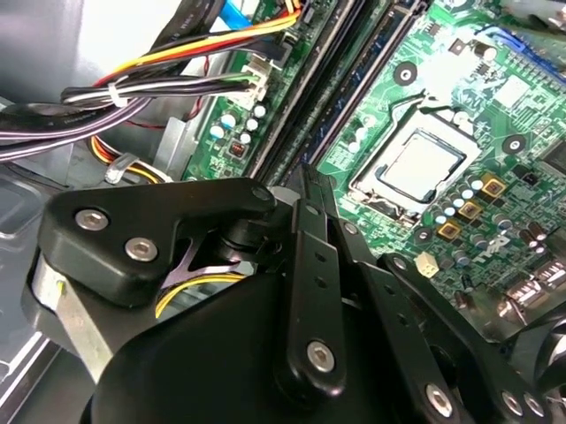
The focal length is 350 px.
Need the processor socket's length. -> 70 mm
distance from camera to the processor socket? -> 194 mm
